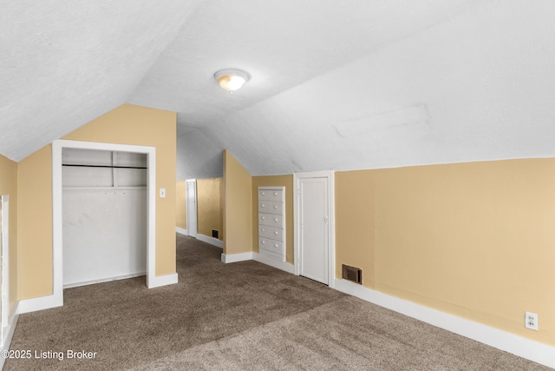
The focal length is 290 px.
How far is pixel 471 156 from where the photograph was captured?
2598 mm

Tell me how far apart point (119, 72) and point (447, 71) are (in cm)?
243

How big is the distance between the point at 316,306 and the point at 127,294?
2.36m

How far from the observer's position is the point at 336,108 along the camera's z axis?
9.93ft

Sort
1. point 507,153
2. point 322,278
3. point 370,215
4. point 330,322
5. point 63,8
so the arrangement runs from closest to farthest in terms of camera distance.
point 63,8 → point 507,153 → point 330,322 → point 370,215 → point 322,278

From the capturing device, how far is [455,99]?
2.27 m

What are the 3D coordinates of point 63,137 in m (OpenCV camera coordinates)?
(-2.51, -0.56, 3.44)

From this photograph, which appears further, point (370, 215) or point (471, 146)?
point (370, 215)

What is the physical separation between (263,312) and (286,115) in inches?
90.4

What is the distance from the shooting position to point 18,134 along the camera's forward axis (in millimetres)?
2037

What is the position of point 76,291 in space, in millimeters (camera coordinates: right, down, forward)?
(-2612, 1377, 3805)

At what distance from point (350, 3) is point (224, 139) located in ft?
11.9

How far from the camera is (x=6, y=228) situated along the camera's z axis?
263 centimetres

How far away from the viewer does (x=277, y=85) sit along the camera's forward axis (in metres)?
3.14

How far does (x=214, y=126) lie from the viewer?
489 cm

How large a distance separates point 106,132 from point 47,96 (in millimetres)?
2335

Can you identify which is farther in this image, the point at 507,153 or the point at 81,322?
the point at 81,322

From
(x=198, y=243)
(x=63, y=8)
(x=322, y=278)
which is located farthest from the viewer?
(x=198, y=243)

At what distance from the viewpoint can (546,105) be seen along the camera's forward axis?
198 centimetres

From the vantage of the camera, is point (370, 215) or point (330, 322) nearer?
point (330, 322)

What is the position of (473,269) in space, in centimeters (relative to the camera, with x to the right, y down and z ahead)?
(176, 75, 262)

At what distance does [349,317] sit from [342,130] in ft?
6.48

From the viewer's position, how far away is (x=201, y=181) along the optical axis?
24.2ft
